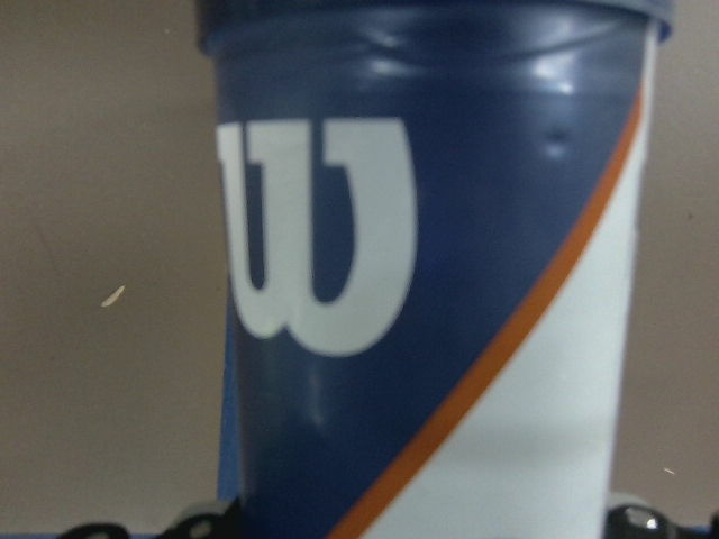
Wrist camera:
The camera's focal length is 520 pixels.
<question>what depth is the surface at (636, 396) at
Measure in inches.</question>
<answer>I'd estimate 8.3 inches.</answer>
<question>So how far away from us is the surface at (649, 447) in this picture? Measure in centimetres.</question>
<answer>Close to 21.7 centimetres.</answer>
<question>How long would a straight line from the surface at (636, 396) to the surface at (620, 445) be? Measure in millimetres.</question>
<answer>They're about 22 millimetres apart.</answer>
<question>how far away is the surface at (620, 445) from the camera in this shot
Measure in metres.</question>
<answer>Maybe 0.215 metres.</answer>
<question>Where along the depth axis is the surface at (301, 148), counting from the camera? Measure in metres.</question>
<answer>That's 0.098 metres.</answer>
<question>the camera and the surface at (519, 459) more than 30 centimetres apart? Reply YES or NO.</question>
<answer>NO</answer>
